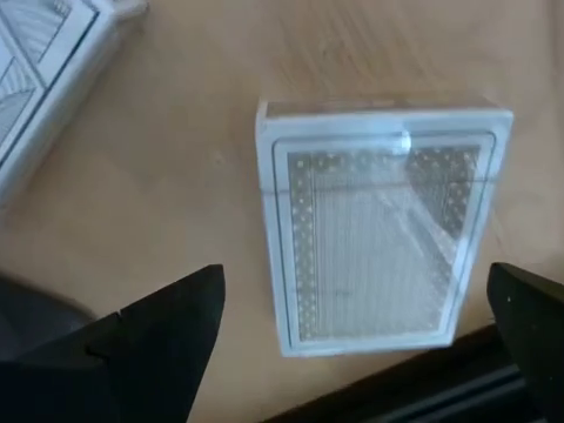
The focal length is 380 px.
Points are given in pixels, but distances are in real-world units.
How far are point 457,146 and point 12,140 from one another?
0.119 meters

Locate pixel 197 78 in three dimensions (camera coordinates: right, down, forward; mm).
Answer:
(-23, -37, 107)

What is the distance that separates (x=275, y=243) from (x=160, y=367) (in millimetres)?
54

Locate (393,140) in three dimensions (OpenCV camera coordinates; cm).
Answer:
(3.1, -2.0, 10.2)

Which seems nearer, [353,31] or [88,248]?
[353,31]

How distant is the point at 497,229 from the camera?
0.445ft

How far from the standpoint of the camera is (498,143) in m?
0.102

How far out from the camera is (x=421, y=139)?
102 millimetres

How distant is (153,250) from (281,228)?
0.172 feet

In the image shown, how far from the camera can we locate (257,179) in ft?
0.406

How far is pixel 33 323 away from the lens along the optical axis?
14.9 cm

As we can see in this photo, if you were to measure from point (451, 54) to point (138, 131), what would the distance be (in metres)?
0.093

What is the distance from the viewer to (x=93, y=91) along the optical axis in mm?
109

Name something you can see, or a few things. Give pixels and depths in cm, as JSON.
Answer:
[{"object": "small white-and-blue card box", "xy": [382, 223], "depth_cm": 11.6}]

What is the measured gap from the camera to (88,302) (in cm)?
15.4

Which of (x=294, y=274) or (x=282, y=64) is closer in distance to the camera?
(x=282, y=64)

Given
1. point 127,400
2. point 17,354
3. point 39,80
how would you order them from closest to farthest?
point 127,400 → point 39,80 → point 17,354

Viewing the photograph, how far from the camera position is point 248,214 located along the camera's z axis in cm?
13.2
